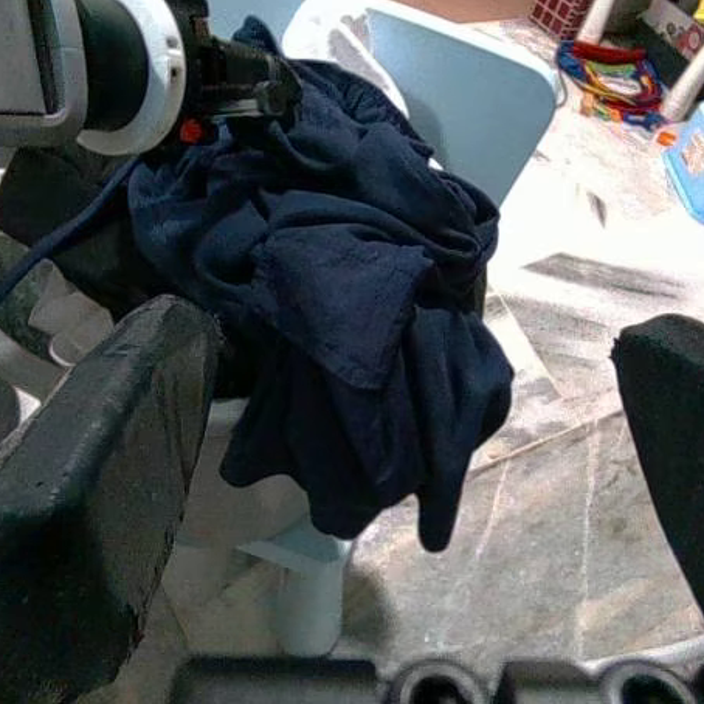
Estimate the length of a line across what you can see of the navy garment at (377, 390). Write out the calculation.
Real span ≈ 22.3 cm
Edge pixels: (279, 125), (436, 550)
Span in pixels = √((436 - 279)² + (550 - 125)²) = 453 px
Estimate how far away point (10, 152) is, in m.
0.42
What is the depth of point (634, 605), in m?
0.89
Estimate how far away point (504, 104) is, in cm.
50.4
